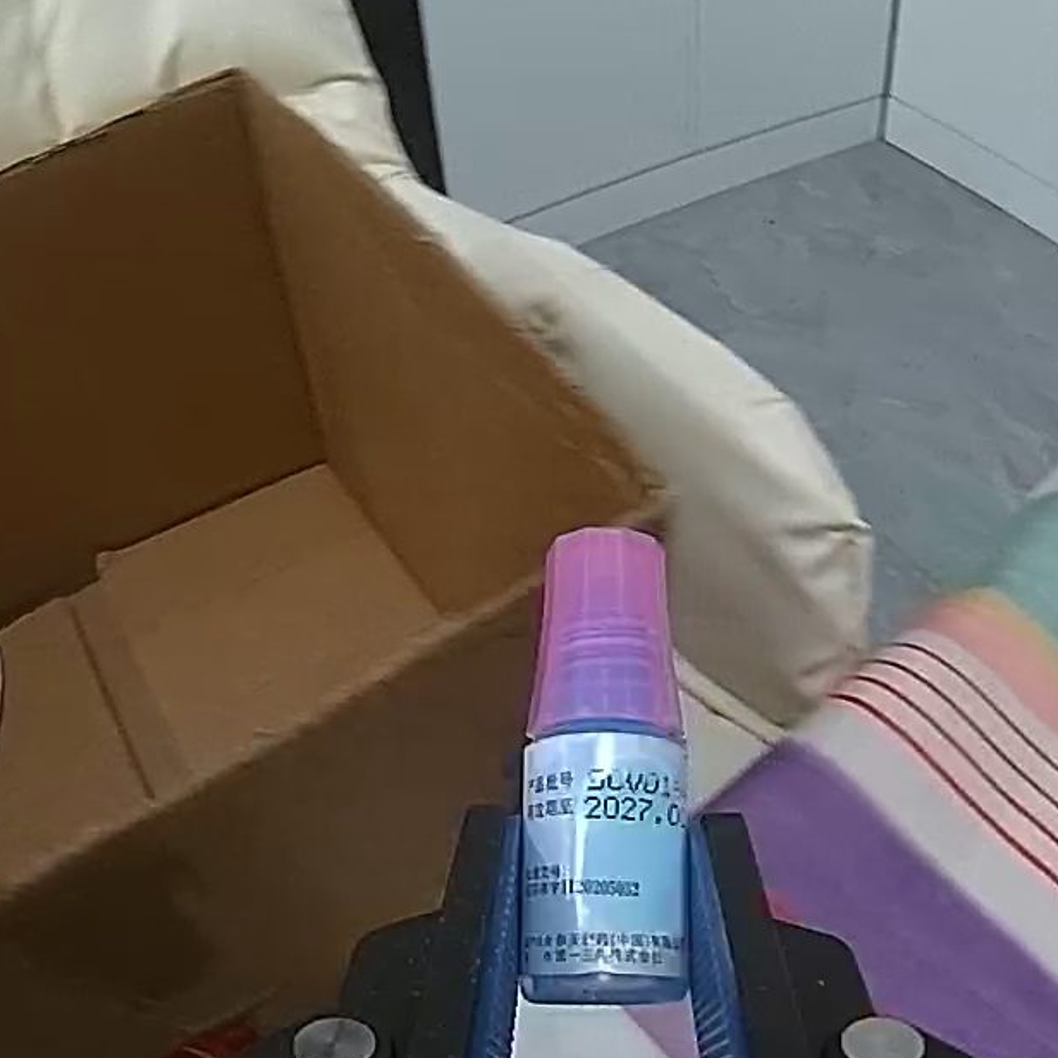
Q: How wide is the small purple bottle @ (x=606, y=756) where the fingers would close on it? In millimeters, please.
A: Approx. 18 millimeters
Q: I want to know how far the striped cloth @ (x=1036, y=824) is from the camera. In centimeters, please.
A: Approx. 34.5 centimeters
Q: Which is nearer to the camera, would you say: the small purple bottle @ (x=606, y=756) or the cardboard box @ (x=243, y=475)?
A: The small purple bottle
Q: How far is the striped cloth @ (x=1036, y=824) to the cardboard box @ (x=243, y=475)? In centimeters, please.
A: Approx. 38.3 centimeters
